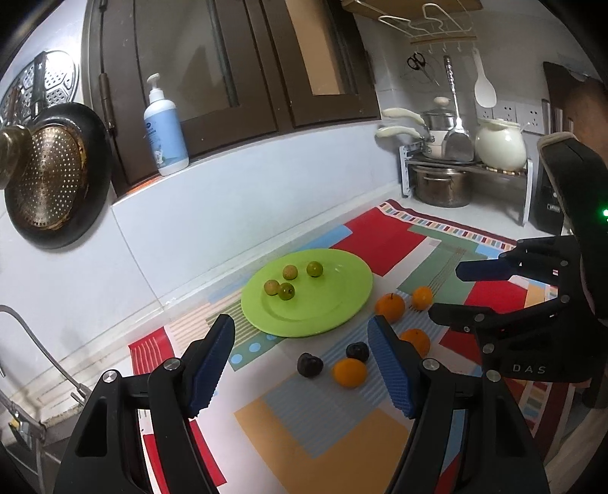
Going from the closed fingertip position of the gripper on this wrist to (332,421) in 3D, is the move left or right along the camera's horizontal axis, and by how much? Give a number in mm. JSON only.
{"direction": "right", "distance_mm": 32}

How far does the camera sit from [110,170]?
243mm

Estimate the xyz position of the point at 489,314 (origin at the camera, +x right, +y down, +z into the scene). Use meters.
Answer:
(0.109, 0.032, 0.100)

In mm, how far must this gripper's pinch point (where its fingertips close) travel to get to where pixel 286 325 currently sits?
196

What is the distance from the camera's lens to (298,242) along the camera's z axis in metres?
0.489

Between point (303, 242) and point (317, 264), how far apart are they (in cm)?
10.0

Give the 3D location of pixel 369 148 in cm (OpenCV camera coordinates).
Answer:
(18.2, -29.3, 55.2)

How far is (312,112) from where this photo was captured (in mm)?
494

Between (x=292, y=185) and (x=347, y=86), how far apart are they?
1.306 feet

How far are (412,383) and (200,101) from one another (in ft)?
1.700

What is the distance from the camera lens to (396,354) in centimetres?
7.9

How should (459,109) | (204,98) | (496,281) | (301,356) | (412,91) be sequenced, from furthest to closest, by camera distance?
(412,91), (459,109), (204,98), (496,281), (301,356)

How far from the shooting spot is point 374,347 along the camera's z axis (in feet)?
0.327

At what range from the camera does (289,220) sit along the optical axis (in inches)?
18.78

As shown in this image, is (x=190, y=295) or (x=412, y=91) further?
(x=412, y=91)

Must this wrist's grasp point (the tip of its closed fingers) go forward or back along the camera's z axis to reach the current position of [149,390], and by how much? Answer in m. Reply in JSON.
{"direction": "back", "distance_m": 0.075}

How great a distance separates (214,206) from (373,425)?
390 millimetres

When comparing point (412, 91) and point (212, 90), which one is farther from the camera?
point (412, 91)

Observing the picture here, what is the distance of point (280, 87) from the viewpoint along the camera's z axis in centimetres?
42.5

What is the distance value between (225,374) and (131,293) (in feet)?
0.722

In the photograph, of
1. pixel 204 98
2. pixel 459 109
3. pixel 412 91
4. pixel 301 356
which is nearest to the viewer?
pixel 301 356

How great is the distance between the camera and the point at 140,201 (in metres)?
0.295

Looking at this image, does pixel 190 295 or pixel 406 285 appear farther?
pixel 190 295

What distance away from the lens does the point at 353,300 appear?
1.079 feet

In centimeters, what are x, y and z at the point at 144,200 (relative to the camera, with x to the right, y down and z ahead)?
(-24.8, -9.0, 29.9)

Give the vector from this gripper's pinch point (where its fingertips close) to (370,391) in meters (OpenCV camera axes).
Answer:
(0.075, 0.110, 0.085)

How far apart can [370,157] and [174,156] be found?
18.78 inches
